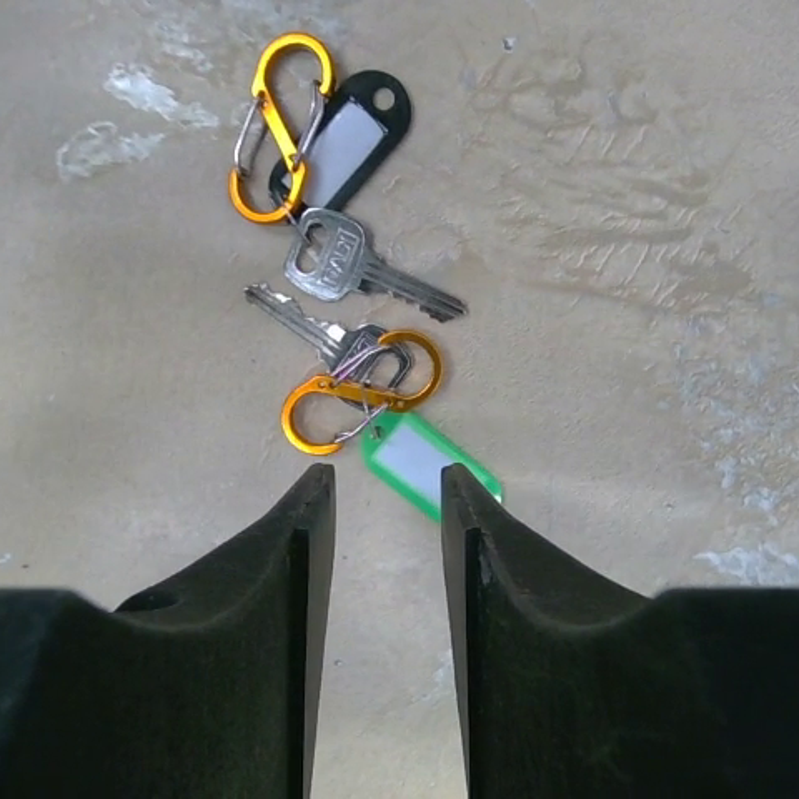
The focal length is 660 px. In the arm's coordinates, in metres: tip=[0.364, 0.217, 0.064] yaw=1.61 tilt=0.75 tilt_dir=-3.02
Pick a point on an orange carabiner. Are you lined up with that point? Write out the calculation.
Orange carabiner: pixel (287, 42)
Spot straight below the gripper: (401, 438)
Offset right in the picture ≈ -0.030 m
Offset up in the picture ≈ 0.110 m
Picture right, in the arm's axes = (cos(yaw), sin(yaw)) = (cos(1.61), sin(1.61)) = (-0.039, 0.999)
Picture up, in the arm's axes = (-sin(yaw), cos(yaw)) = (-0.999, -0.039)
Move = offset right × picture right + offset up × picture up = -0.030 × (-0.039, 0.999) + 0.110 × (-0.999, -0.039) = (-0.109, -0.034) m
Target = tip + move = (0.364, 0.217) + (-0.109, -0.034) = (0.255, 0.183) m
Distance to move = √((-0.109)² + (-0.034)²) = 0.114 m
Lined up (within 0.02 m)? 0.114 ≥ 0.02, so no
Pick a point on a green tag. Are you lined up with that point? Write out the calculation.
Green tag: pixel (408, 453)
Spot straight below the gripper: (401, 438)
Offset right in the picture ≈ 0.003 m
Offset up in the picture ≈ -0.005 m
Picture right, in the arm's axes = (cos(yaw), sin(yaw)) = (cos(1.61), sin(1.61)) = (-0.039, 0.999)
Picture up, in the arm's axes = (-sin(yaw), cos(yaw)) = (-0.999, -0.039)
Move = offset right × picture right + offset up × picture up = 0.003 × (-0.039, 0.999) + (-0.005) × (-0.999, -0.039) = (0.005, 0.003) m
Target = tip + move = (0.364, 0.217) + (0.005, 0.003) = (0.369, 0.220) m
Distance to move = √(0.005² + 0.003²) = 0.006 m
Lined up (within 0.02 m)? 0.006 < 0.02, so yes
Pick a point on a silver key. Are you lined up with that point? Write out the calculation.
Silver key: pixel (345, 267)
Spot straight below the gripper: (401, 438)
Offset right in the picture ≈ -0.015 m
Offset up in the picture ≈ 0.050 m
Picture right, in the arm's axes = (cos(yaw), sin(yaw)) = (cos(1.61), sin(1.61)) = (-0.039, 0.999)
Picture up, in the arm's axes = (-sin(yaw), cos(yaw)) = (-0.999, -0.039)
Move = offset right × picture right + offset up × picture up = -0.015 × (-0.039, 0.999) + 0.050 × (-0.999, -0.039) = (-0.049, -0.017) m
Target = tip + move = (0.364, 0.217) + (-0.049, -0.017) = (0.315, 0.200) m
Distance to move = √((-0.049)² + (-0.017)²) = 0.052 m
Lined up (within 0.02 m)? 0.052 ≥ 0.02, so no
